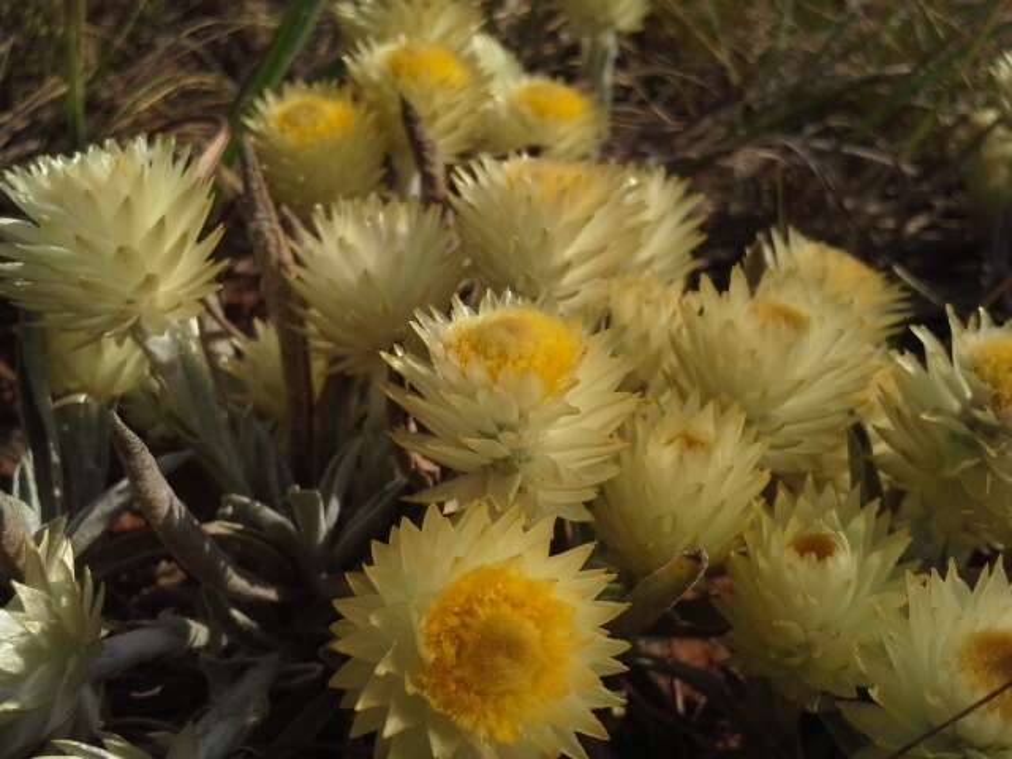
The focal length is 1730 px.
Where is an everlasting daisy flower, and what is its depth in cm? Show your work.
Position in the image: (514, 405)
Opposite edges: (397, 351), (612, 465)
Apparent span = √((612 - 397)² + (465 - 351)²) = 243 px
Physical span ≈ 2.4 cm
Distance from the camera = focal length · physical span / apparent span = 1730 · 2.4 / 243 = 17.1 cm
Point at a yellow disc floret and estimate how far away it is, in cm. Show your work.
Position in the image: (497, 650)
Opposite edges: (476, 732), (519, 570)
Apparent span = √((519 - 476)² + (732 - 570)²) = 168 px
Physical span ≈ 1.5 cm
Distance from the camera = focal length · physical span / apparent span = 1730 · 1.5 / 168 = 15.4 cm
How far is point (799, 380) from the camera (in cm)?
18.9
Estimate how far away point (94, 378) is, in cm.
21.0
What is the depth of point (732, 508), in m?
0.179
